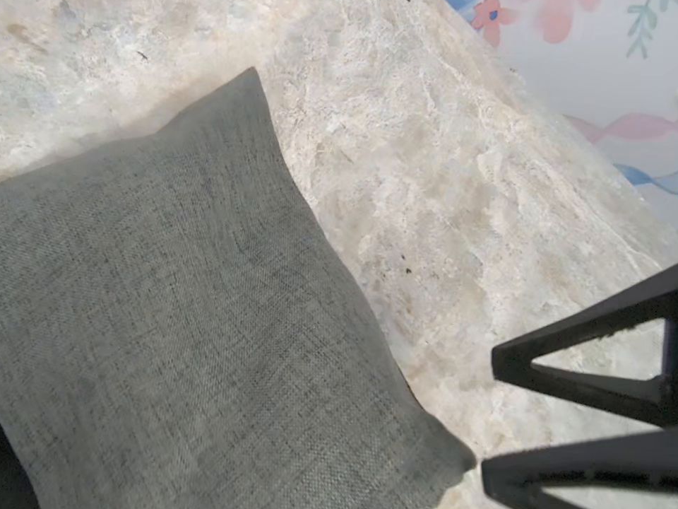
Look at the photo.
Pick the nearer of the bulging grey pouch near column 187, row 360 and the spot at pixel column 447, row 261. Answer in JSON.
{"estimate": "bulging grey pouch near column 187, row 360"}

Pick the nearer of the spot at pixel column 614, row 158 and the spot at pixel column 320, row 405. Answer in JSON.
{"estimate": "spot at pixel column 320, row 405"}

Pick the nearer of the spot at pixel column 529, row 48 and the spot at pixel column 421, row 319. Answer in JSON.
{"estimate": "spot at pixel column 421, row 319"}

Pick the nearer of the spot at pixel column 357, row 84 and the spot at pixel column 643, row 165. Answer in JSON.
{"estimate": "spot at pixel column 357, row 84"}

Judging from the image, how far is the bulging grey pouch near column 187, row 360 from the spot at pixel column 643, row 165 (metres)? Answer in JSON.
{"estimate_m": 0.547}

From the spot at pixel column 421, row 319, how far is the spot at pixel column 447, row 261 (metres)? Answer in JSON.
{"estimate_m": 0.055}

